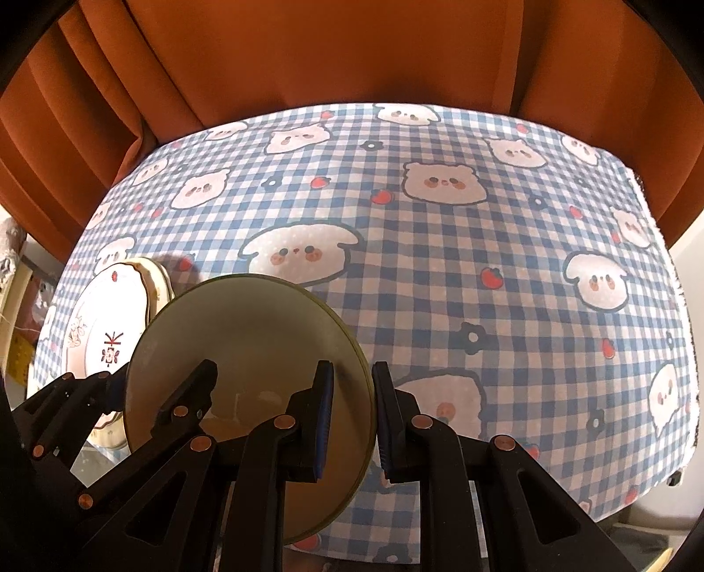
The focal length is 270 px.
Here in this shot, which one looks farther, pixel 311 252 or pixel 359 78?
pixel 359 78

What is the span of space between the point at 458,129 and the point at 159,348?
453 mm

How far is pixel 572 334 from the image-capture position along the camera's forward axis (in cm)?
19.0

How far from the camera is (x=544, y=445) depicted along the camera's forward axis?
0.155 metres

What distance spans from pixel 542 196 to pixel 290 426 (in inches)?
14.48

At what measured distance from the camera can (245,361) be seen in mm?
136

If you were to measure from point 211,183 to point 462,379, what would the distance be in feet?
1.285

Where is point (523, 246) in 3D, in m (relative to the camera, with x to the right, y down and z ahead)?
(0.178, -0.057, 0.234)

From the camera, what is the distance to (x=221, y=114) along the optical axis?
39.9 centimetres

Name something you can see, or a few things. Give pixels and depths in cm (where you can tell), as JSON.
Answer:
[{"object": "tablecloth", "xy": [506, 264], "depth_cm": 22.7}, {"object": "orange curtain", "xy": [330, 53]}, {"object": "bowl", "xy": [247, 352], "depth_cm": 13.6}]

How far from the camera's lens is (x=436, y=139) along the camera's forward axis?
12.69 inches

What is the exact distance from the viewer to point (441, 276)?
9.00 inches

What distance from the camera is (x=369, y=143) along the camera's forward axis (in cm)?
32.6

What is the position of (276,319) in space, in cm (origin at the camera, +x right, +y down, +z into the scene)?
(-3.6, 0.9, 12.9)

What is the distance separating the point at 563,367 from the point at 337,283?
21.9 cm

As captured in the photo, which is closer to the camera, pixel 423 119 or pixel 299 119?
pixel 423 119

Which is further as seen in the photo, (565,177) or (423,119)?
(423,119)

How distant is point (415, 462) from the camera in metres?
0.064
